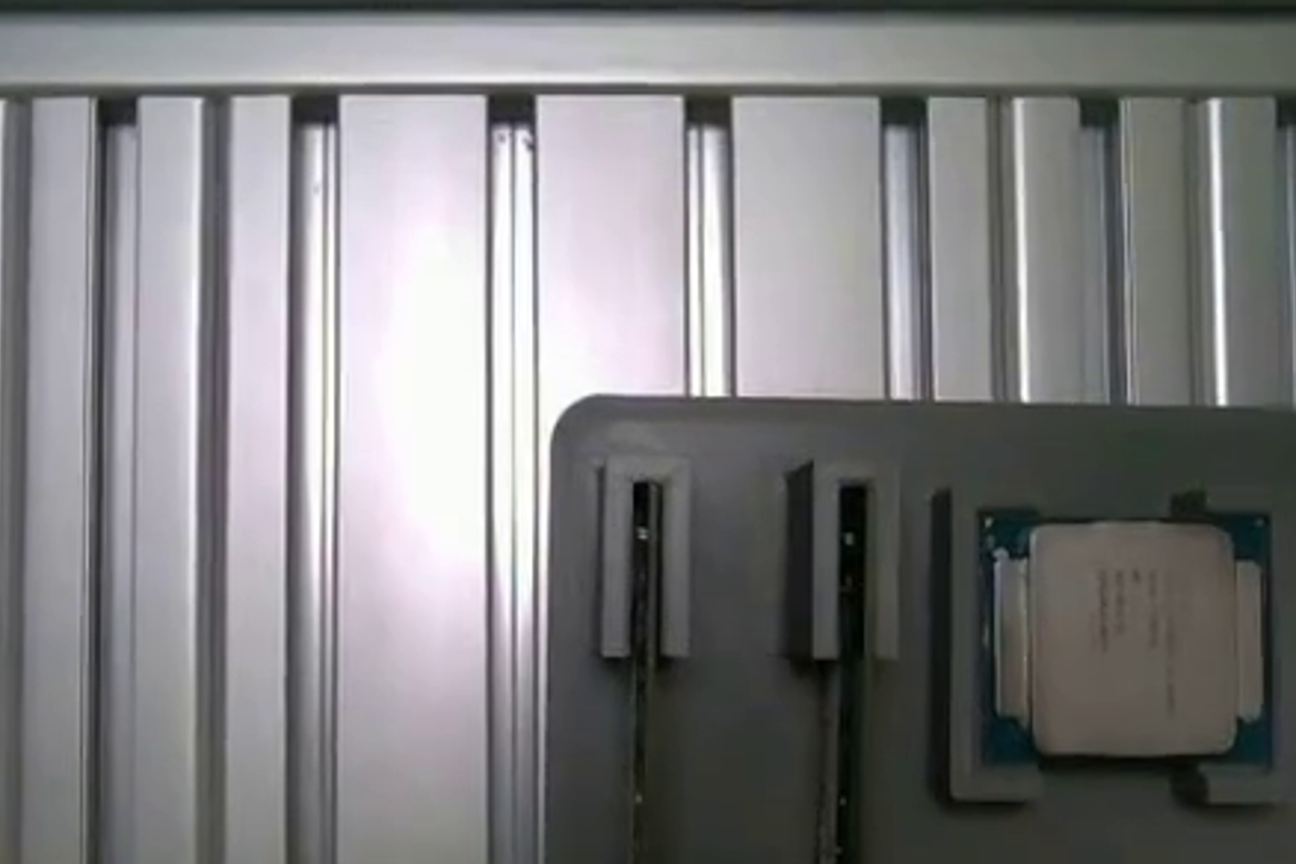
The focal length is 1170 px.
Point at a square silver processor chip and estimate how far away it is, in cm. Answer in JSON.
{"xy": [1128, 637], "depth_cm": 20.9}
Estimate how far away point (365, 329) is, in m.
0.23
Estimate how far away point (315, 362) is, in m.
0.24
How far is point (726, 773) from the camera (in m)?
0.22
